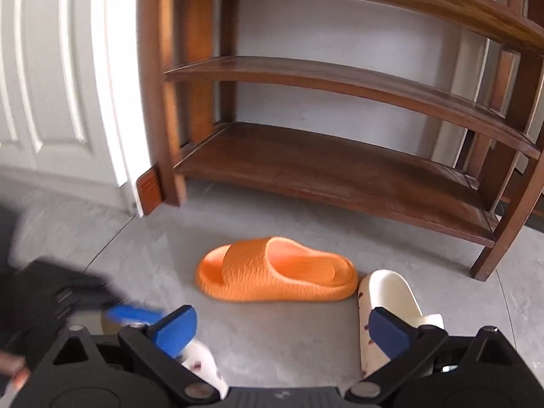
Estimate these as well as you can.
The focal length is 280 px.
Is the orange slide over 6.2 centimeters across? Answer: yes
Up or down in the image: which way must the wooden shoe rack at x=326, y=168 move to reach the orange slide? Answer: down
